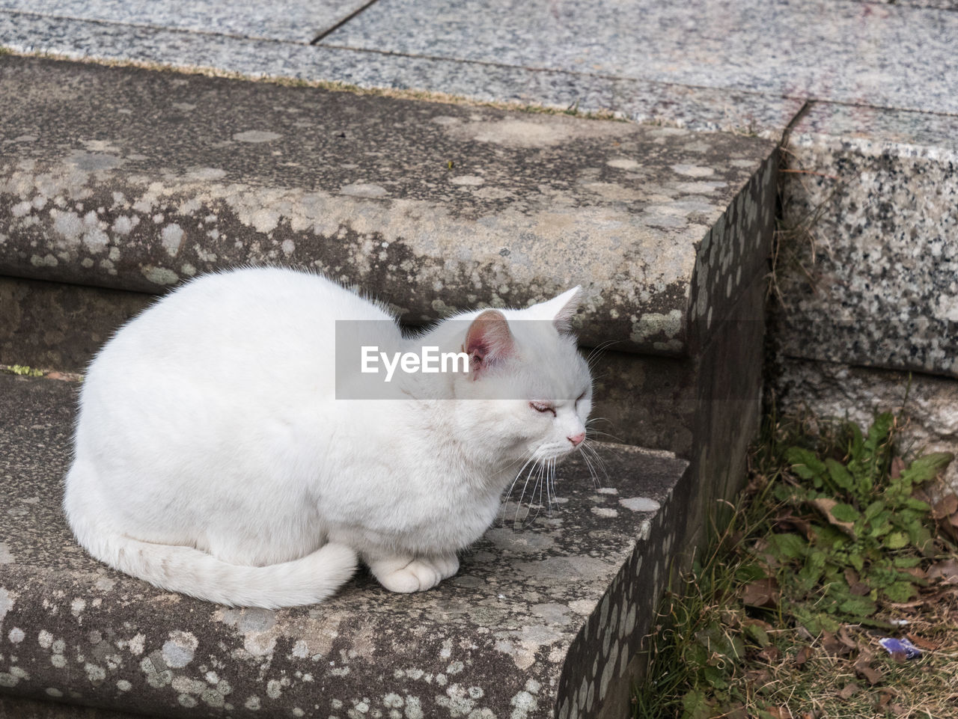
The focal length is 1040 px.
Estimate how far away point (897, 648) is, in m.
2.395
